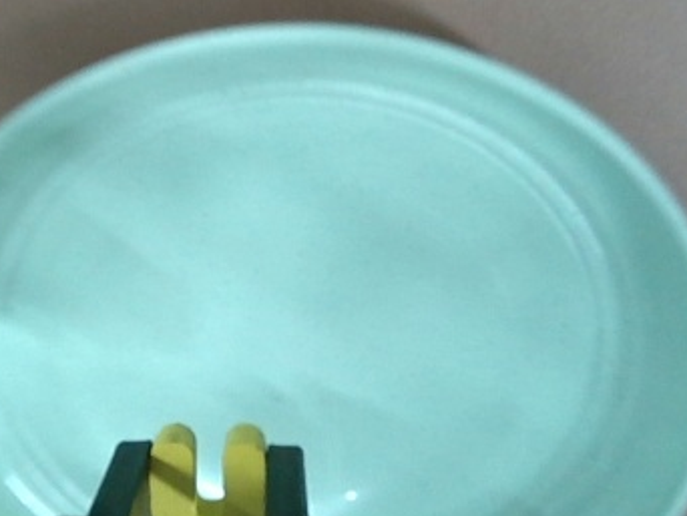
### I'd like to know which is nearer the camera: point (7, 392) or point (639, 35). Answer in a sentence.
Of point (639, 35) and point (7, 392), the one nearer the lens is point (639, 35).

### What's the z-distance of the green plate near (420, 247) from the camera? In meters, please. Roughly is fine. Answer in a sentence.
The distance between the lens and the green plate near (420, 247) is 0.19 m.

### Let me know whether point (487, 470) is farther from the camera than 0.52 m. Write 1 for yes and 0 for no.
0

### Point (681, 410) is how far from the camera? In meters, please. Roughly is fine. Answer in a sentence.
In this image, the depth of point (681, 410) is roughly 0.20 m.

### In this picture, how far from the camera is point (595, 55)? In meters, please. Roughly is fine. Answer in a sentence.
From the lens, point (595, 55) is about 0.17 m away.

### What distance separates point (153, 197) from the green plate near (420, 247)? In meters, please. Roughly is fine. Answer in a sentence.
The actual distance between point (153, 197) and the green plate near (420, 247) is close to 0.06 m.

### In this image, is point (153, 197) over 0.13 m away from the camera? Write 1 for yes and 0 for no.
1

